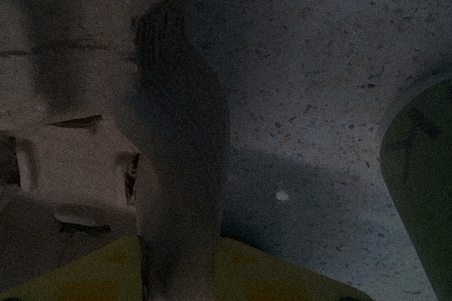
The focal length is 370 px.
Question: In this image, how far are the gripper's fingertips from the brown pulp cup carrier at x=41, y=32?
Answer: 2.5 inches

